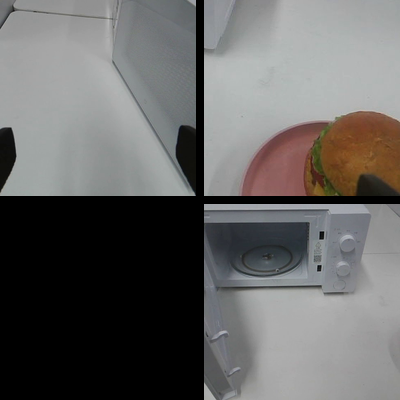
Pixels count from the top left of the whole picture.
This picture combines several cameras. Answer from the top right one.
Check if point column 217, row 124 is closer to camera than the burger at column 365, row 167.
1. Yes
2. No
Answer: 2
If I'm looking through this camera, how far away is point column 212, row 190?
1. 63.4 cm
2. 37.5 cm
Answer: 2
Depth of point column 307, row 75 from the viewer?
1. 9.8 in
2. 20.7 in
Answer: 2
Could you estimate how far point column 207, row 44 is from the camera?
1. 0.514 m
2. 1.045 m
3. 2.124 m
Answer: 1
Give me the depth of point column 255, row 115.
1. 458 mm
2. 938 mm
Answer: 1
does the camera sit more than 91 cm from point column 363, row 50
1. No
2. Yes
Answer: 1
